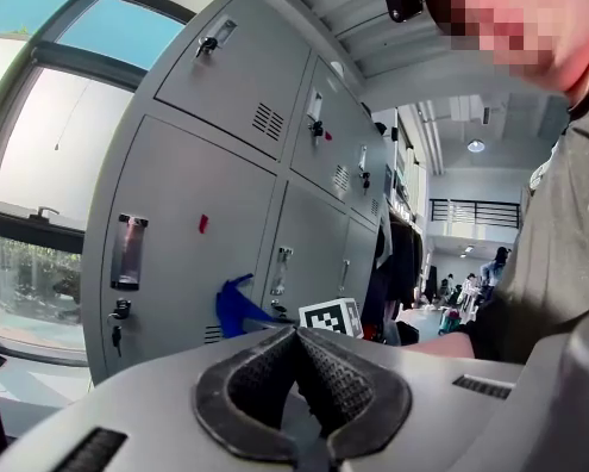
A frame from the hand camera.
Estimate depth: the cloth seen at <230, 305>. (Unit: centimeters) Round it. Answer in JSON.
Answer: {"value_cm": 30}
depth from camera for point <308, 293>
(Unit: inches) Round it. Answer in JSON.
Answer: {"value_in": 19}
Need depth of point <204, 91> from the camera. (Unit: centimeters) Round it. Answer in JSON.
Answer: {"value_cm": 24}
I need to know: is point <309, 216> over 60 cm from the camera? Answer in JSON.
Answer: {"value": false}
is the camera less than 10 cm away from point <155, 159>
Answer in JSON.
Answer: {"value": false}
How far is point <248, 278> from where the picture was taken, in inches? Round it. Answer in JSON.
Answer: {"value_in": 13}
